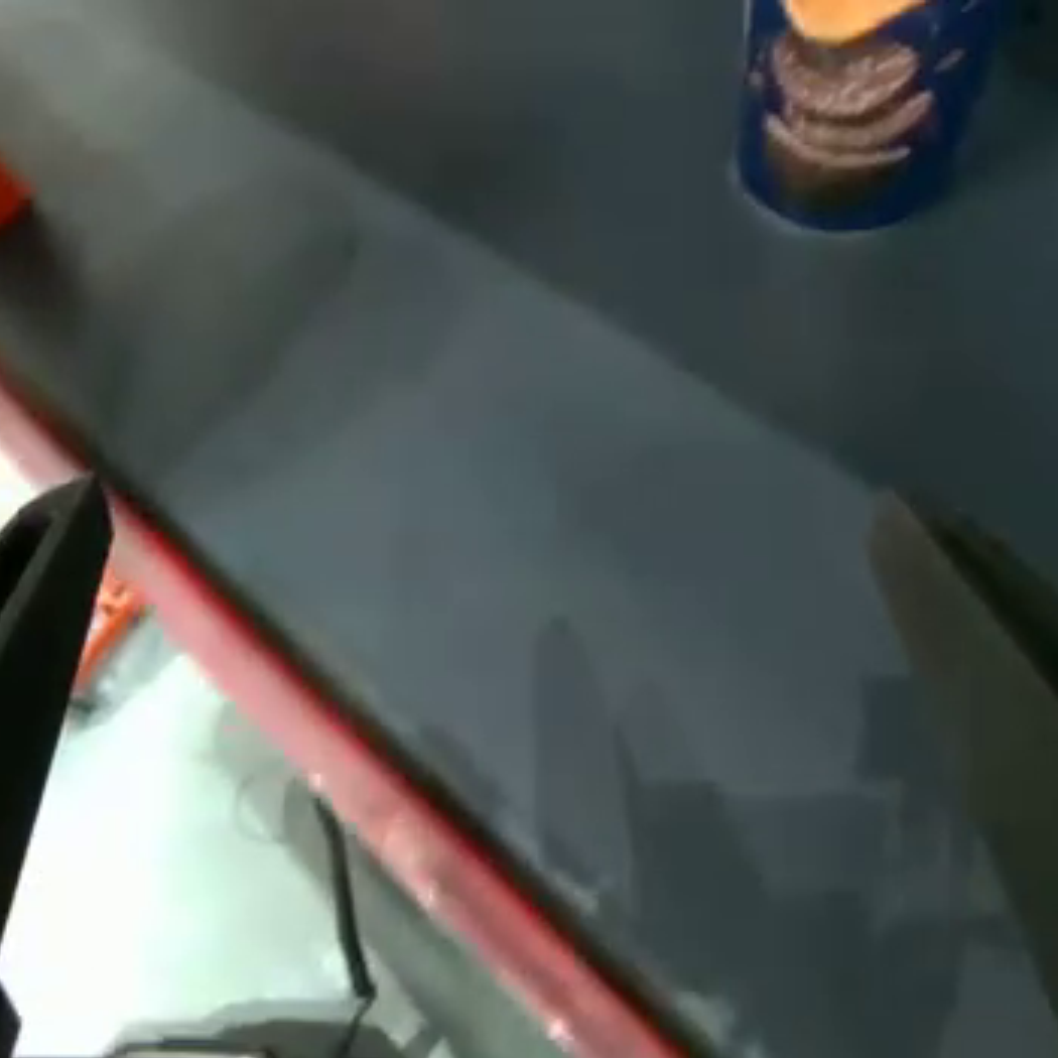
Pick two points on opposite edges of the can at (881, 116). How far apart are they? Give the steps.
Physical size ≈ 6.4 cm
Edge pixels: (739, 116), (968, 116)
Size in pixels = 968 − 739 = 229 px
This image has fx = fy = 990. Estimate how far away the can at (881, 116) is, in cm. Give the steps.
Distance from the camera = focal length × physical size ÷ size in pixels = 990 × 6.4 ÷ 229 = 27.7 cm
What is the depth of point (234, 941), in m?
1.252
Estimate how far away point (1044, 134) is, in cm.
32.2
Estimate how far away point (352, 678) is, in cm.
29.4
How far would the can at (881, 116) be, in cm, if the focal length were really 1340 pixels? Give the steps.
Distance from the camera = focal length × physical size ÷ size in pixels = 1340 × 6.4 ÷ 229 = 37.4 cm
